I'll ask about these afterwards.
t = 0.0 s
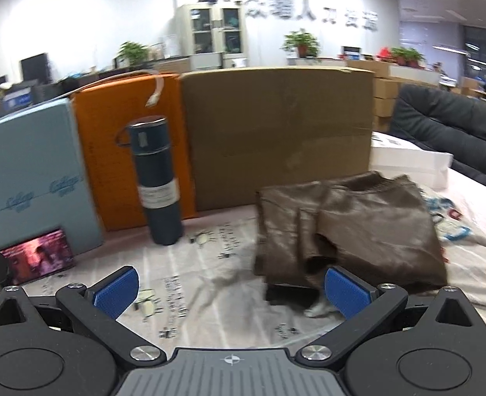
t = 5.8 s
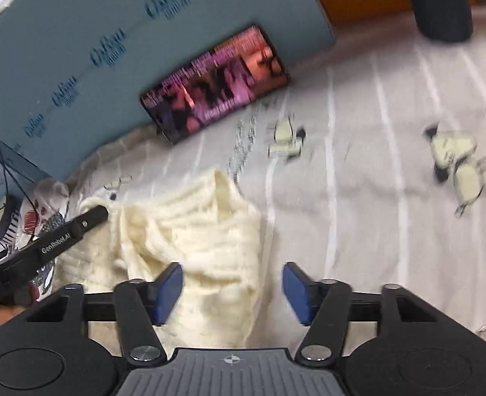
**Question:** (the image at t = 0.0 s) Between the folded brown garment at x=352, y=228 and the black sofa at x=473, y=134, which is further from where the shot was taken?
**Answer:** black sofa

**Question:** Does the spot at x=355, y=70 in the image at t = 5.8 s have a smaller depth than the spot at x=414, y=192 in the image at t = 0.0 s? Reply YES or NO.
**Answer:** YES.

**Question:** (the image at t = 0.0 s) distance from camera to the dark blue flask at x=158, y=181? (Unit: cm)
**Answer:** 46.0

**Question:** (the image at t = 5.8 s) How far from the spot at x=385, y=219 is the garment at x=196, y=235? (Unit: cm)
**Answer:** 11.9

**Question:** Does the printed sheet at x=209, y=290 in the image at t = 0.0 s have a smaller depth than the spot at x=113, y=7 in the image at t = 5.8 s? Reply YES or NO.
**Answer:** NO.

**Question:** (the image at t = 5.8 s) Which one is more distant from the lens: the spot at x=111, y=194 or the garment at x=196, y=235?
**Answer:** spot at x=111, y=194

